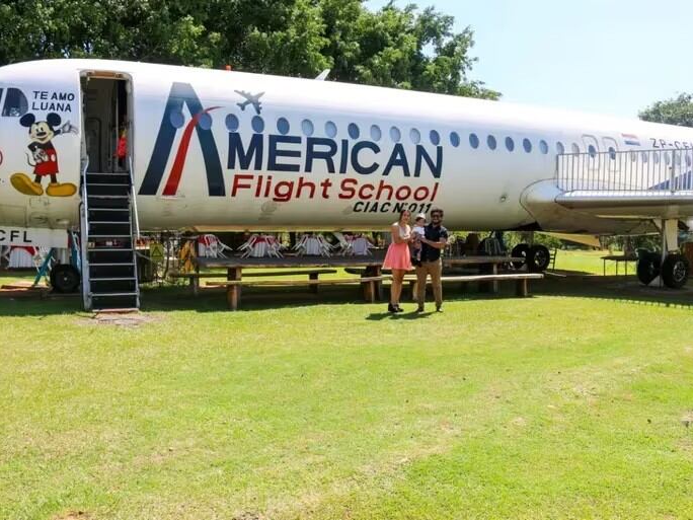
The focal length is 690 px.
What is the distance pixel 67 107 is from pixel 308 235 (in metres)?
10.2

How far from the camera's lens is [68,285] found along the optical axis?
13456 millimetres

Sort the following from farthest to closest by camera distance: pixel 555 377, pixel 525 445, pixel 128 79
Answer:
1. pixel 128 79
2. pixel 555 377
3. pixel 525 445

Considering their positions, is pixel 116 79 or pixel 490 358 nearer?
pixel 490 358

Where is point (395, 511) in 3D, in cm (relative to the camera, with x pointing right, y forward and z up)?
(28, 396, -145)

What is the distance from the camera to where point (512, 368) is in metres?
7.50

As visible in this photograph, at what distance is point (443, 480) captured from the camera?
4.37 meters

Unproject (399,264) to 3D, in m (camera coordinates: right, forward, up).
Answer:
(0.91, 11.82, -0.07)

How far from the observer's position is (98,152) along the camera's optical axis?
1470 cm

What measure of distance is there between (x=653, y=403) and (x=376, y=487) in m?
3.16

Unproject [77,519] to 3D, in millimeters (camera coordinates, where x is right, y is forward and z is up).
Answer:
(-1492, 3849, -1439)

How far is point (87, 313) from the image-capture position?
10.8m

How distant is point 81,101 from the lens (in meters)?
11.9

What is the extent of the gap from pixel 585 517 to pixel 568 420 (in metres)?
1.79

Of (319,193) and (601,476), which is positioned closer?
(601,476)

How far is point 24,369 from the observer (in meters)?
7.21

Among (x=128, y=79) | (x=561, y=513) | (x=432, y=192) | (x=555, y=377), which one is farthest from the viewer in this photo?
(x=432, y=192)

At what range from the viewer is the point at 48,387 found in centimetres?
649

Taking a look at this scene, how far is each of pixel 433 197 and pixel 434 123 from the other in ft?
5.20

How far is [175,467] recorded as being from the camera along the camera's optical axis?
457 cm

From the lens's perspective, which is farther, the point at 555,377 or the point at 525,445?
the point at 555,377

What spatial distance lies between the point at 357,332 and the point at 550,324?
10.3 ft

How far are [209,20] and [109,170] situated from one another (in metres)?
12.1
